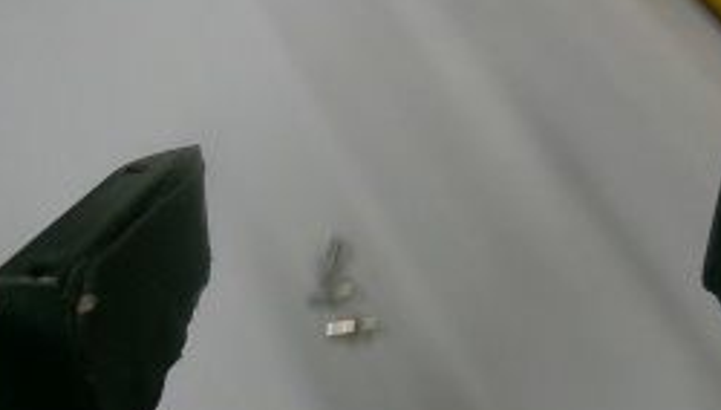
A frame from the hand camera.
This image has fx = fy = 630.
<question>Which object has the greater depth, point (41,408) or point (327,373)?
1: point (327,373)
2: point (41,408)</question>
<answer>1</answer>
